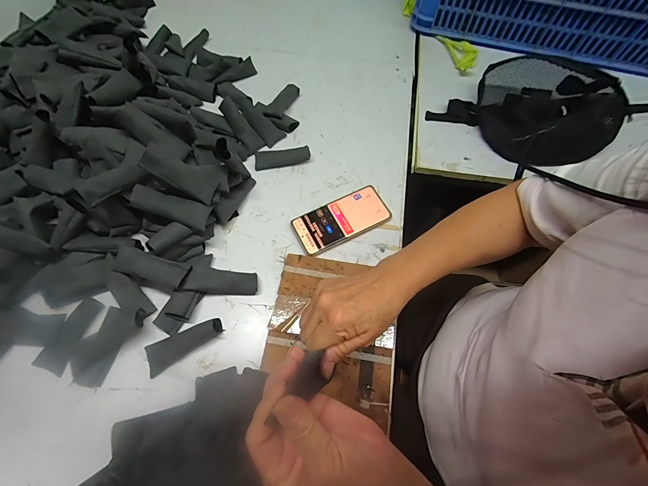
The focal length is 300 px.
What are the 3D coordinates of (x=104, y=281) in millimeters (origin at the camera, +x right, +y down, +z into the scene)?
(-327, 57, 447)

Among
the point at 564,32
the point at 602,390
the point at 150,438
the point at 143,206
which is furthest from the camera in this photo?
the point at 564,32

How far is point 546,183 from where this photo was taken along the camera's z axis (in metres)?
0.302

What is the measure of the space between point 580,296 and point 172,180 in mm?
476

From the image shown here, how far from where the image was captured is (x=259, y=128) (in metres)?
0.589

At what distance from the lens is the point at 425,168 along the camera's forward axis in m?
0.563

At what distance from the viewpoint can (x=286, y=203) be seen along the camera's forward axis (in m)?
0.537

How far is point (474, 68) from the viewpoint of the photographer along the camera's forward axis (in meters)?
0.634

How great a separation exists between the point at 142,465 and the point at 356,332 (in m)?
0.315

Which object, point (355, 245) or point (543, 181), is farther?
point (355, 245)

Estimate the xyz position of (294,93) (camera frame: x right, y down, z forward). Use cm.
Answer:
(-6.4, -31.8, 63.7)

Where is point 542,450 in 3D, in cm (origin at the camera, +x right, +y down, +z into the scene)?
(15.5, 14.7, 21.3)

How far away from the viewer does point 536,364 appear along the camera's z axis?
0.799ft

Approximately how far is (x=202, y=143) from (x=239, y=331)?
1.011 ft

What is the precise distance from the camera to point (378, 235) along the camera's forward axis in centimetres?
51.0

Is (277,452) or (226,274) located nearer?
(277,452)

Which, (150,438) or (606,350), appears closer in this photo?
(606,350)

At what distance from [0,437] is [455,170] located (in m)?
0.790

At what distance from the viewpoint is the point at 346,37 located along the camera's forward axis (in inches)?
28.05

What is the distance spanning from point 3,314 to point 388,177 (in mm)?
627

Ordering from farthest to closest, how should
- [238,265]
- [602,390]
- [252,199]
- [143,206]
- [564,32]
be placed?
[564,32] > [252,199] > [238,265] > [143,206] > [602,390]

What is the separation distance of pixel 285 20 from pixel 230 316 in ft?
2.315

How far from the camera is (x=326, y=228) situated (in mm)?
501
